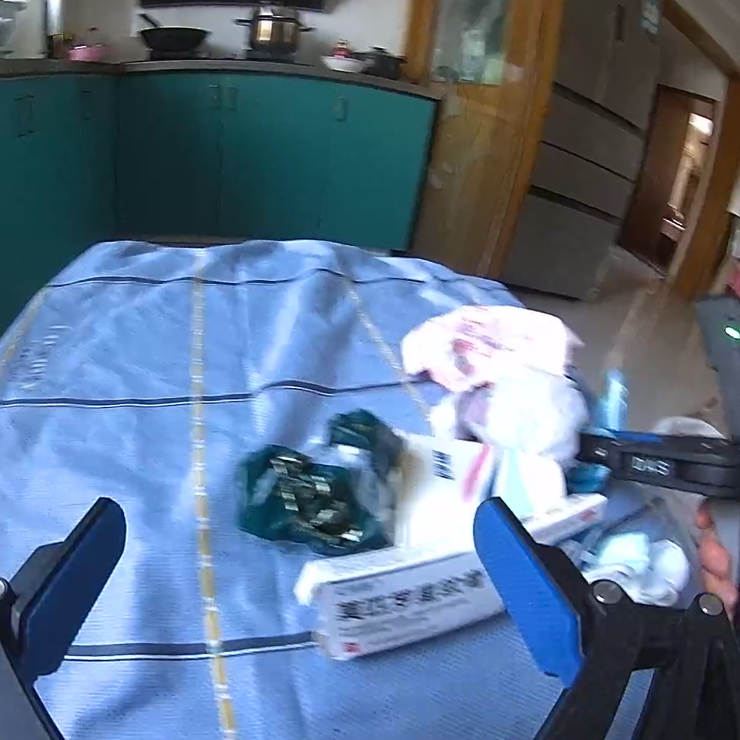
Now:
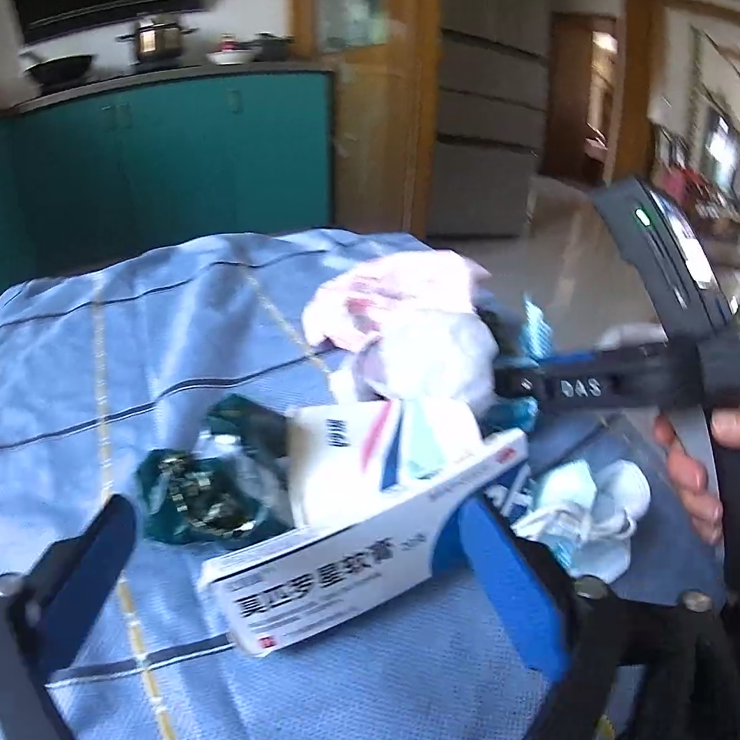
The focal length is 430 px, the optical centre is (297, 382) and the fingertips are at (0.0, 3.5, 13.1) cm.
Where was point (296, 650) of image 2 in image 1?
[370, 659]
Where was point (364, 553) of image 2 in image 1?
[460, 579]
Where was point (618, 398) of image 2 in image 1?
[677, 481]
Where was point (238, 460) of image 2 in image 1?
[364, 473]
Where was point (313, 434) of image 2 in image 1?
[422, 462]
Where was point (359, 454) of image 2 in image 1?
[460, 489]
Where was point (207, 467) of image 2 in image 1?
[329, 474]
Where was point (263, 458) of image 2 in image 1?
[383, 475]
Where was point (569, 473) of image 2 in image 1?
[629, 542]
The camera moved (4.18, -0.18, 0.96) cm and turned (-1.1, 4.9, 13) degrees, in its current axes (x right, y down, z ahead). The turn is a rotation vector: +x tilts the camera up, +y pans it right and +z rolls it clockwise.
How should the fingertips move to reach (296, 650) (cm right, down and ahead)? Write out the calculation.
Match in image 1: (370, 659)
Lens distortion: too large to triangulate
Depth by eye ≈ 14.8 cm
Right of the camera ≈ -0.1 cm
Down from the camera ≈ 10.8 cm
Offset = (right, down, depth) − fingertips = (-0.1, 10.8, 14.8) − (0.0, 3.5, 13.1) = (-0.1, 7.3, 1.7) cm
Between the fingers? no
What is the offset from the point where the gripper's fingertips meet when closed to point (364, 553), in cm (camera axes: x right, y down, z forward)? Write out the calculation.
Match in image 1: (460, 579)
Lens distortion: too large to triangulate
Depth by eye ≈ 14.1 cm
Right of the camera ≈ 2.3 cm
Down from the camera ≈ 6.0 cm
Offset = (right, down, depth) − fingertips = (2.3, 6.0, 14.1) − (0.0, 3.5, 13.1) = (2.3, 2.5, 1.0) cm
Between the fingers? no
